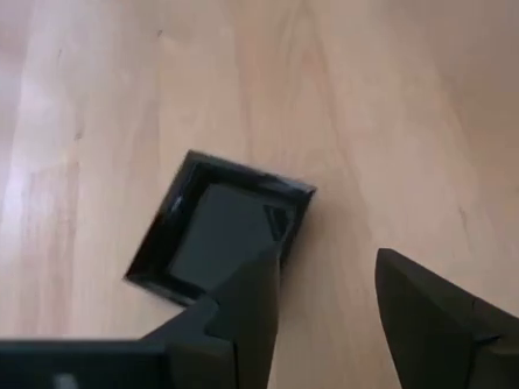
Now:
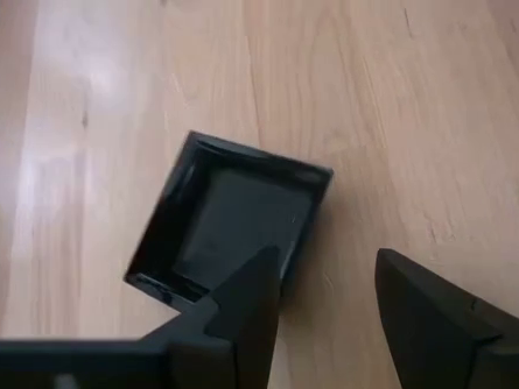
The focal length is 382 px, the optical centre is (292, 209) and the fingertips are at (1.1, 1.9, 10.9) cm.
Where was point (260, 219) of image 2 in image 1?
[251, 227]
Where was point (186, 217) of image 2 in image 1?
[182, 224]
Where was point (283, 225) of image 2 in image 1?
[272, 232]
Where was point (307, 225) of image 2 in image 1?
[294, 231]
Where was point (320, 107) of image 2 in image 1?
[302, 135]
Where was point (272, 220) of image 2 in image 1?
[261, 228]
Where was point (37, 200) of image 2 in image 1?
[27, 205]
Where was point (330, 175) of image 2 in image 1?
[313, 190]
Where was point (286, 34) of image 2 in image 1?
[273, 72]
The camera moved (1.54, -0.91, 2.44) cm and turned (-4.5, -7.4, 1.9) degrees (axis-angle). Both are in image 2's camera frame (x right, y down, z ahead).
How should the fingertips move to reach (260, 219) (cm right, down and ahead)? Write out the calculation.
In image 1: (251, 227)
Lens distortion: small
With the camera's turn undone = (251, 227) rotated by (4.5, 7.4, -1.9) degrees = (301, 197)
Parallax in x = 301 - 260 = 41 px
Pixels from centre = 301 - 292 = 9 px
Depth = (focal length · move right - pixels from centre · move ahead) / parallax = (382 · 1.54 - 9 · 2.44) / 41 = (588.28 - 21.96) / 41 = 566.32 / 41 = 13.8 cm
Right of the camera = (x - centre x) · depth / focal length = (260 - 292) · 13.8 / 382 = -1.2 cm
Down from the camera = (y - centre y) · depth / focal length = (219 - 209) · 13.8 / 382 = 0.4 cm
Offset = (right, down, depth) - fingertips = (-1.2, 0.4, 13.8) - (1.1, 1.9, 10.9) = (-2.3, -1.5, 2.9) cm
Between the fingers? no
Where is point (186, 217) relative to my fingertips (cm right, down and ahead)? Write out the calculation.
In image 1: (182, 224)
Lens distortion: small
With the camera's turn undone = (182, 224) rotated by (4.5, 7.4, -1.9) degrees = (234, 197)
Parallax in x = 234 - 186 = 48 px
Pixels from centre = 234 - 292 = -58 px
Depth = (focal length · move right - pixels from centre · move ahead) / parallax = (382 · 1.54 - (-58) · 2.44) / 48 = (588.28 - (-141.52)) / 48 = 729.8 / 48 = 15.2 cm
Right of the camera = (x - centre x) · depth / focal length = (186 - 292) · 15.2 / 382 = -4.2 cm
Down from the camera = (y - centre y) · depth / focal length = (217 - 209) · 15.2 / 382 = 0.3 cm
Offset = (right, down, depth) - fingertips = (-4.2, 0.3, 15.2) - (1.1, 1.9, 10.9) = (-5.3, -1.6, 4.3) cm
Between the fingers? no
